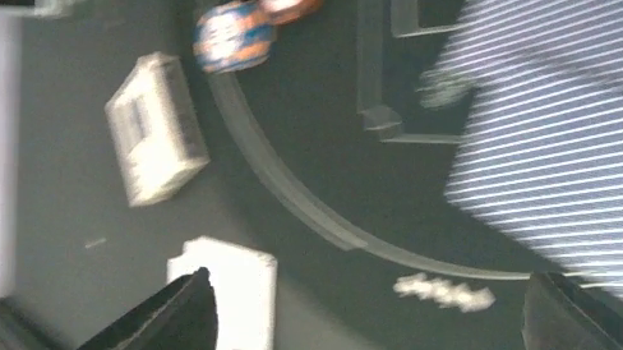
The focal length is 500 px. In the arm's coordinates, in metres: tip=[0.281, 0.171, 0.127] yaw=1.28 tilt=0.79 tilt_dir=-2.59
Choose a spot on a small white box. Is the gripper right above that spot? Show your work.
Small white box: at (161, 148)
Going straight down, the gripper lands at: (557, 220)
Error right in the image: about -0.266 m
Error up in the image: about 0.027 m
Image right, in the arm's axes = (cos(yaw), sin(yaw)) = (cos(1.28), sin(1.28)) = (0.287, 0.958)
Image up, in the arm's axes = (-sin(yaw), cos(yaw)) = (-0.958, 0.287)
Move = error right * image right + error up * image up = -0.266 * (0.287, 0.958) + 0.027 * (-0.958, 0.287) = (-0.102, -0.247) m
Goal = tip + move = (0.281, 0.171) + (-0.102, -0.247) = (0.179, -0.076) m
Length of the move = sqrt((-0.102)^2 + (-0.247)^2) = 0.267 m
Lined up (within 0.02 m)? 0.267 >= 0.02, so no
